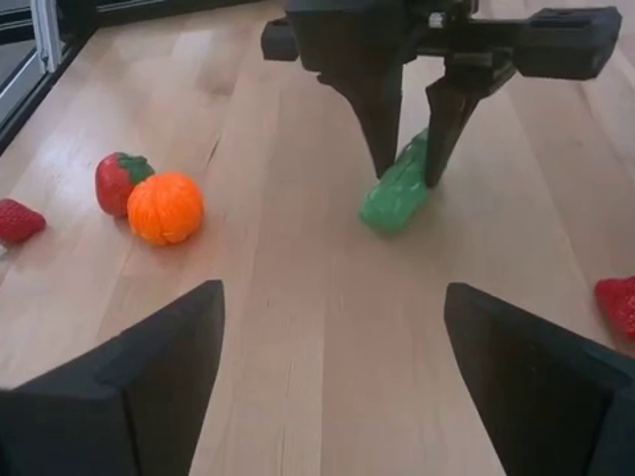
[request] Which is farther away in this picture, point (330, 29) or point (12, 300)?
[reply] Point (12, 300)
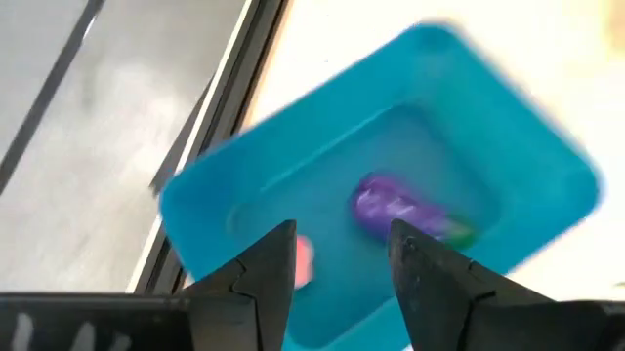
[request] Which is farther away in this picture, point (547, 127) or point (161, 290)?
[reply] Point (161, 290)
